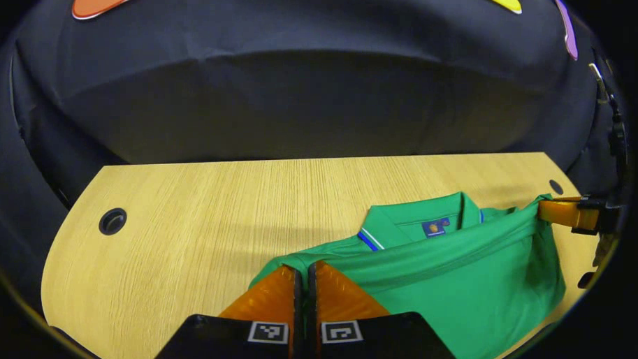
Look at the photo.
Prompt: How far away from the viewer does the surface at (435, 20) sit (centimeters)? Round it. Tell me briefly.
Response: Around 18 cm.

Prompt: i need the depth for the surface at (272, 88)
Measure in centimeters. Round it. Tell me briefly.
Response: Somewhere near 24 cm.

Prompt: Between the surface at (253, 296) and the surface at (181, 290), how much farther out is the latter (centimeters)? Round it. Answer in a sentence.
Response: The surface at (181, 290) sits 7 cm further back.

Prompt: The surface at (367, 84): more than 10 cm from the lens or not?
Response: yes

Prompt: From where the camera is, is the surface at (445, 188) the more distant one compared to the surface at (292, 74)?
Response: yes

Prompt: If you measured straight from the surface at (292, 74) to the surface at (253, 296) with a ruler, what would you get (centimeters)? Round it. Tell me briefly.
Response: Approximately 25 cm.

